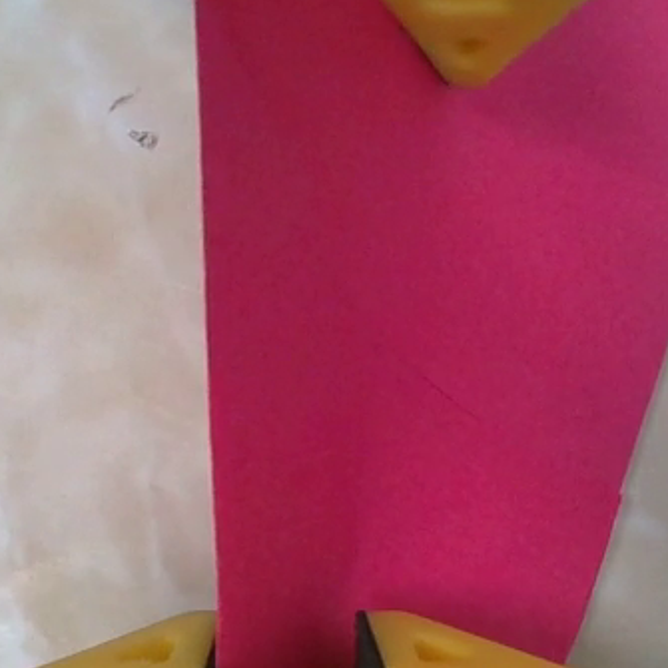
The paper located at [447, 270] on the left side of the tool?
no

How far should I advance the hand so its fingertips are level with the paper?
4.2 centimeters

Determine the vertical component, in the gripper camera image, of the paper's offset from the gripper's pointing line.
3.3 centimeters up

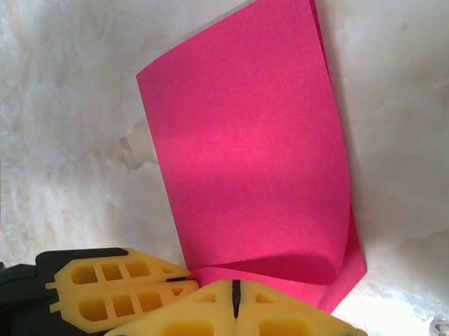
How far should I advance the hand so its fingertips are level with the paper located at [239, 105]?
6.4 centimeters

Determine the vertical component, in the gripper camera image, of the paper's offset from the gripper's pointing line.
3.7 centimeters up

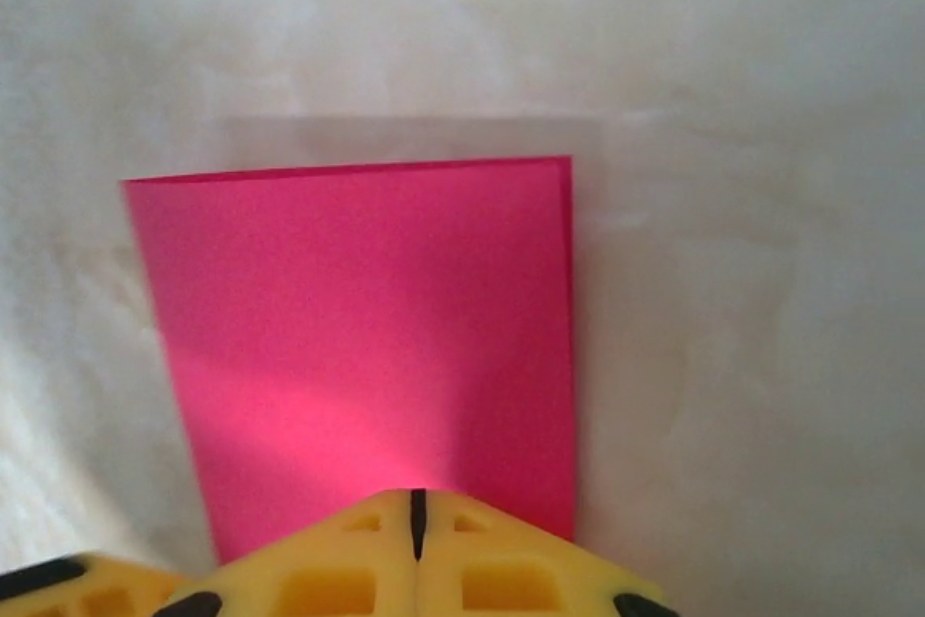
How far should I advance the hand so its fingertips are level with the pink paper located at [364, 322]?
1.9 centimeters

Determine the vertical component, in the gripper camera image, of the pink paper's offset from the gripper's pointing line.
2.4 centimeters up

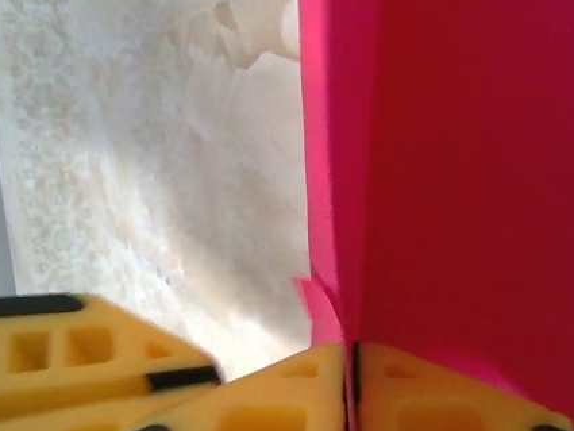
How far should I advance the hand so its fingertips are level with the pink paper located at [544, 54]?
1.5 centimeters

Determine the vertical component, in the gripper camera image, of the pink paper located at [544, 54]'s offset from the gripper's pointing line.
5.2 centimeters up

